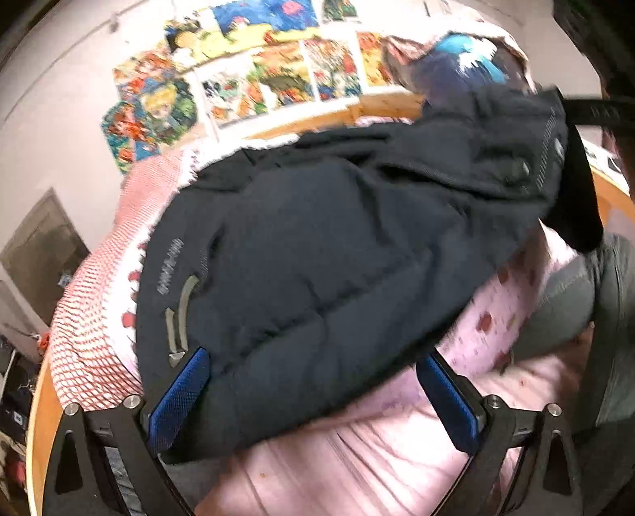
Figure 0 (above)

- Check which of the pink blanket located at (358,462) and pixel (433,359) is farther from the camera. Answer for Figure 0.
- the pink blanket located at (358,462)
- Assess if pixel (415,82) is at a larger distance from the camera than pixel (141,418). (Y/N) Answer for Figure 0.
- Y
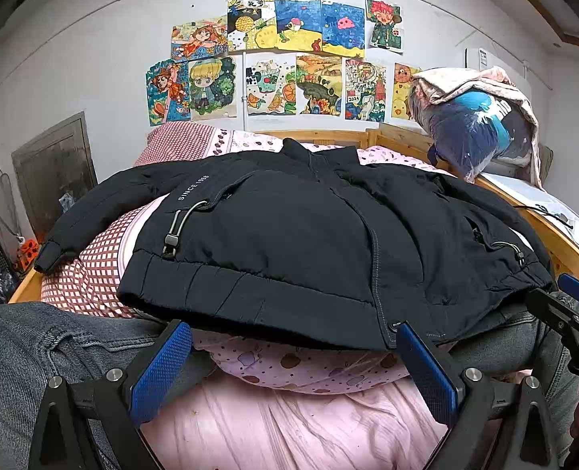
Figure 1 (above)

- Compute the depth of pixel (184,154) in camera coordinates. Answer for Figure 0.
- around 62.3 centimeters
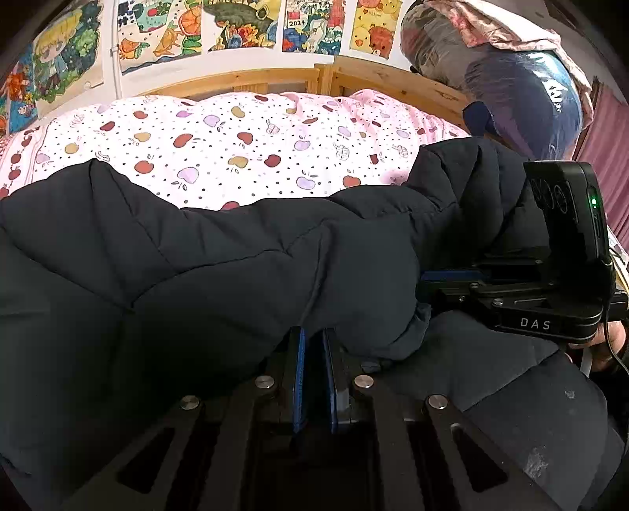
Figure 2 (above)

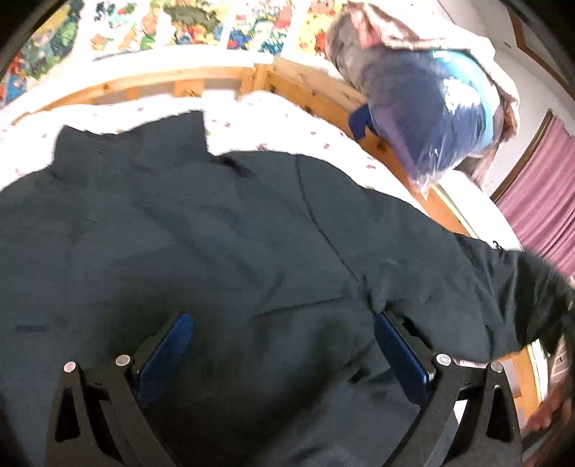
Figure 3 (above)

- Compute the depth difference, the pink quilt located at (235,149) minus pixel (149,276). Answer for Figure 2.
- around 10.4 centimeters
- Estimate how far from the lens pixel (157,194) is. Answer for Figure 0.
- around 47.1 centimeters
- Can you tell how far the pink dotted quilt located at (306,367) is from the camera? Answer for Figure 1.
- around 21.2 centimeters
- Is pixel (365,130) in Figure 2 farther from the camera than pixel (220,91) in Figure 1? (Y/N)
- N
